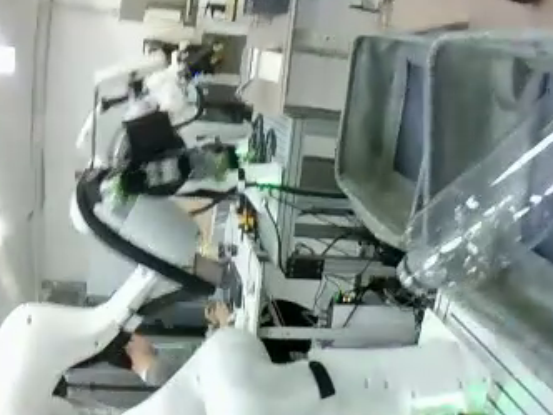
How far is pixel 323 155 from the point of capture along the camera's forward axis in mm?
2502

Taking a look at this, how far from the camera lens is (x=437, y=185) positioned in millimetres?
526

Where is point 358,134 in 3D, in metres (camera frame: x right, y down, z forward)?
(0.118, -0.106, 0.850)

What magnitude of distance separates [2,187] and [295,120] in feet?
10.870

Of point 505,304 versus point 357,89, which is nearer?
point 505,304

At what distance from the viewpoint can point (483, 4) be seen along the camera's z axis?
63.0 centimetres

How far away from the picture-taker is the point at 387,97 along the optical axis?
0.838m

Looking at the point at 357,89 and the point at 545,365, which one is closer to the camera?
the point at 545,365

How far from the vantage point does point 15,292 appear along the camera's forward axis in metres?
5.005

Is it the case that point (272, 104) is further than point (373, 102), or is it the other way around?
point (272, 104)

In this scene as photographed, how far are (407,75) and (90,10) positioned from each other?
4828mm

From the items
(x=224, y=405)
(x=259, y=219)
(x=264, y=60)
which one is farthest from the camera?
(x=259, y=219)

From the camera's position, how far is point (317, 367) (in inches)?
31.96

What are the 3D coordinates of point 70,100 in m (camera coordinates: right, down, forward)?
(-1.883, -1.003, 5.242)

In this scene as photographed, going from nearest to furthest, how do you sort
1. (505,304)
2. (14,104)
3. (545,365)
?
(545,365) < (505,304) < (14,104)

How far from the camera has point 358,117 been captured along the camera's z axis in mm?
846

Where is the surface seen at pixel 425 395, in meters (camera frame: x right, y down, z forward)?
(0.219, 0.272, 0.825)

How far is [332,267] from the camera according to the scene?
238.6cm

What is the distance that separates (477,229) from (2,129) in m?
4.650

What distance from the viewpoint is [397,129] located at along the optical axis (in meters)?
0.849

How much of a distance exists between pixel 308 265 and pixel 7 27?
11.315 feet

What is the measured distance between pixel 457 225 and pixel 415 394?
1.308ft

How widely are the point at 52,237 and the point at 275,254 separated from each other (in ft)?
13.046
